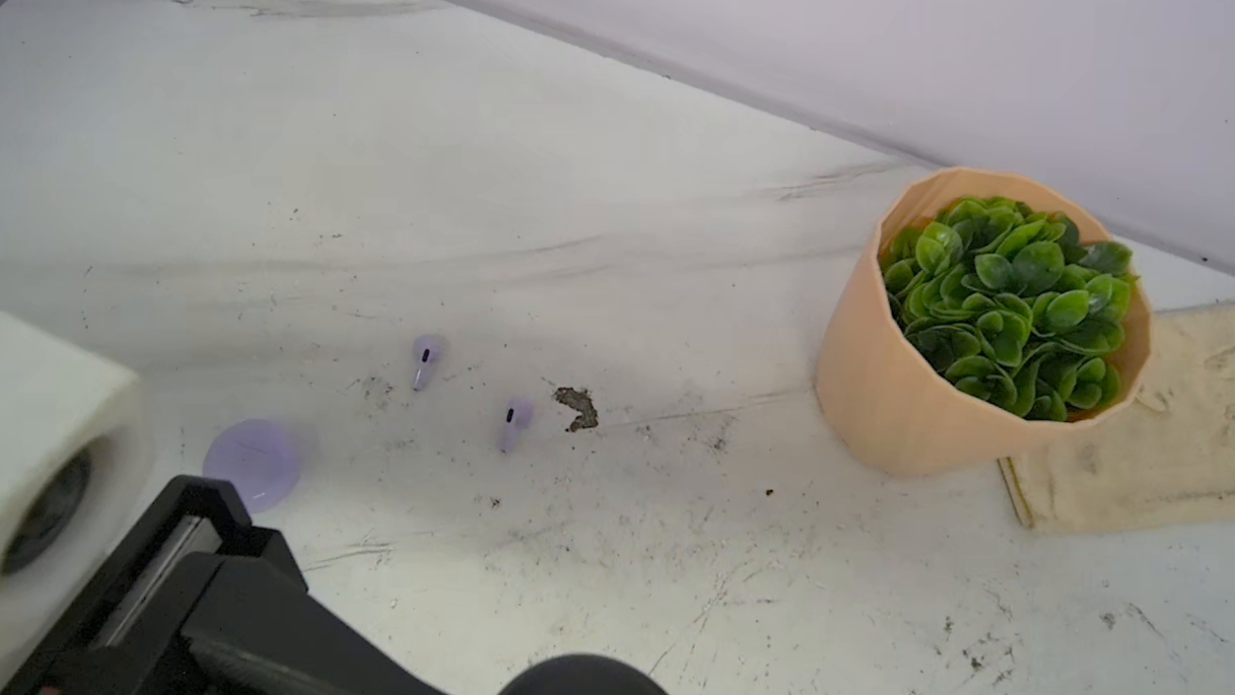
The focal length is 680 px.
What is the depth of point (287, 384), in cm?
41.3
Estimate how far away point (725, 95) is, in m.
0.55
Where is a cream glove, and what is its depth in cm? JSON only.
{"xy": [1205, 429], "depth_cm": 43.4}
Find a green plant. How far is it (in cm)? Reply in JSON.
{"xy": [982, 335], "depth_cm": 33.4}
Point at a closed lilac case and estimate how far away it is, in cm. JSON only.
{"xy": [256, 461], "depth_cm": 37.4}
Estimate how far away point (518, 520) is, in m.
0.39
